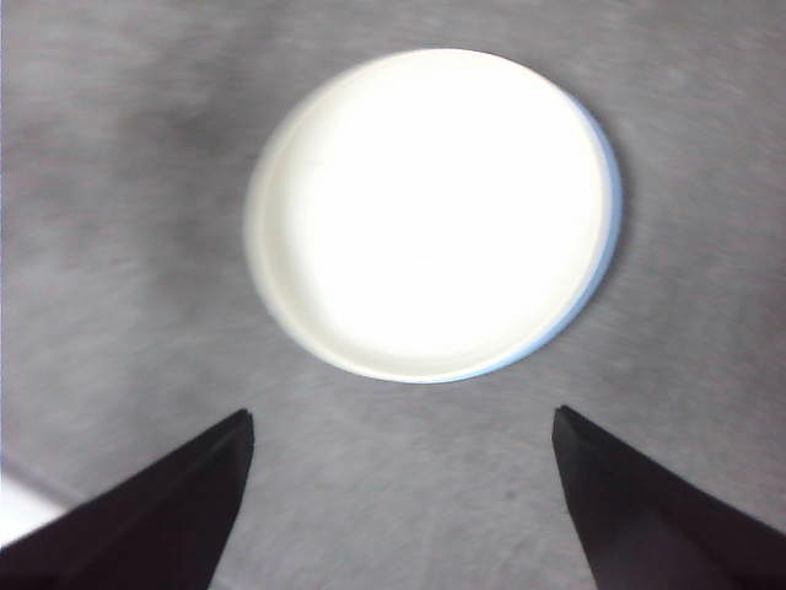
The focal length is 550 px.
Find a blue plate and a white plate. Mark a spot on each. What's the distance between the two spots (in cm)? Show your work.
Blue plate: pixel (604, 229), depth ≈ 30.2 cm
White plate: pixel (430, 212), depth ≈ 34.7 cm
Difference in the image plane ≈ 9.4 cm
Depth difference = 34.7 − 30.2 = 4.5 cm
Distance = √(difference in the image plane² + depth difference²) = √(9.4² + 4.5²) = 10.4 cm
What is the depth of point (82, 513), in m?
0.08
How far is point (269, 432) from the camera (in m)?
0.34
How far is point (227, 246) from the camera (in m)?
0.38
